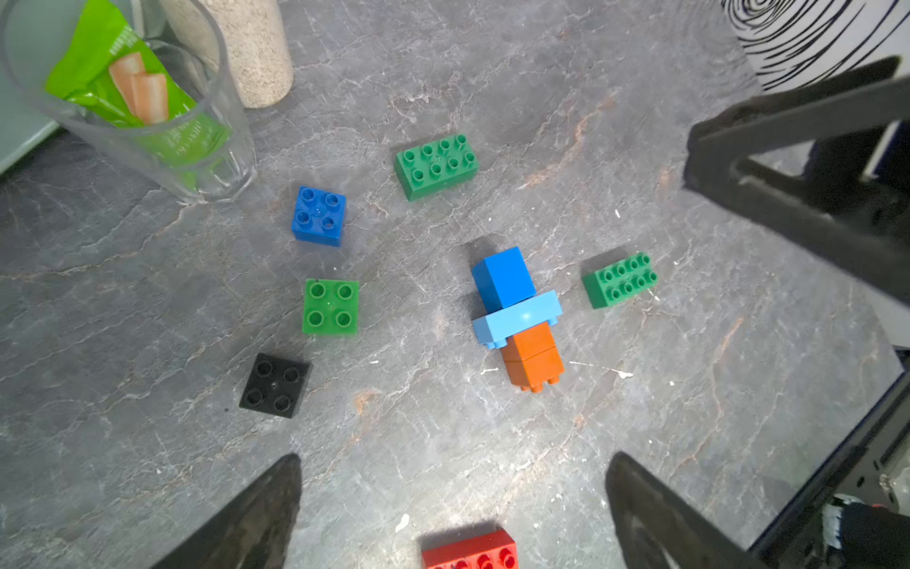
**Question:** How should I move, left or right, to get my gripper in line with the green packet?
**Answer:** left

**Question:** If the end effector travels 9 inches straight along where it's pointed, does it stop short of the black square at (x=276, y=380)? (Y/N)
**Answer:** N

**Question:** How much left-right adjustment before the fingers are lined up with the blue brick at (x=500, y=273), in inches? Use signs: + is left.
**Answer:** -1.5

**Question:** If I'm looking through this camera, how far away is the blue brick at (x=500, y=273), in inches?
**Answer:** 9.6

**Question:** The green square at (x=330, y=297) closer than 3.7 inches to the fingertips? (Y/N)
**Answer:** N

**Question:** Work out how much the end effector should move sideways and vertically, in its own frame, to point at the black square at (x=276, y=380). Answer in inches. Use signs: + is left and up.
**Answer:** (+4.3, -2.0)

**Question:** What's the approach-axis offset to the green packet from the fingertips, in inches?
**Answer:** 4.8

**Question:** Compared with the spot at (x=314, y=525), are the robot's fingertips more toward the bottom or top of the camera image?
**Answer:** top

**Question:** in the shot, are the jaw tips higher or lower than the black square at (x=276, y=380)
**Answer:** lower

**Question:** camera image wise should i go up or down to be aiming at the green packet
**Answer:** up

